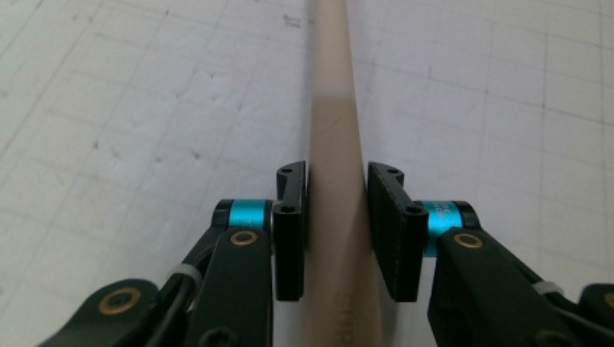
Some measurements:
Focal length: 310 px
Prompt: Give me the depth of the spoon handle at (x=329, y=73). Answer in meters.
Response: Roughly 0.109 m from the viewpoint.

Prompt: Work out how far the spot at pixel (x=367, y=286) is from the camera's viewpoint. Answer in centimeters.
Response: Looks like 7.5 cm.

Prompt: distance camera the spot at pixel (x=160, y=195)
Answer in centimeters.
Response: The spot at pixel (x=160, y=195) sits about 11.1 cm away.

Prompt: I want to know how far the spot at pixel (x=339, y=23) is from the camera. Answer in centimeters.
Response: Roughly 12.8 cm from the viewpoint.

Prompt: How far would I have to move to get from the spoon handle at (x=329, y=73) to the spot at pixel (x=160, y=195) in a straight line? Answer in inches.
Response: Close to 2.9 in.

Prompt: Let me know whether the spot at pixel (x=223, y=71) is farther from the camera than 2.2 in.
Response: yep

